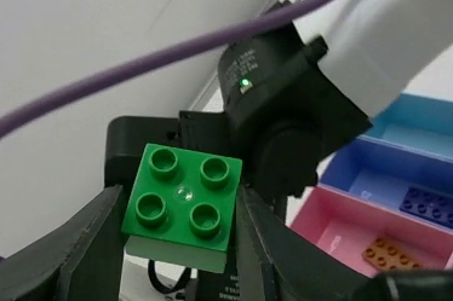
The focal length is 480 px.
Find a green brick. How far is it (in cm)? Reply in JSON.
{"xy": [178, 215], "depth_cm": 13.8}
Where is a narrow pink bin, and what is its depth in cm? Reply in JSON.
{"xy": [339, 223], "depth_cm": 57.2}
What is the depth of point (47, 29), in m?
0.711
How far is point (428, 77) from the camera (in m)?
0.641
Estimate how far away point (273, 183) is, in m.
0.254
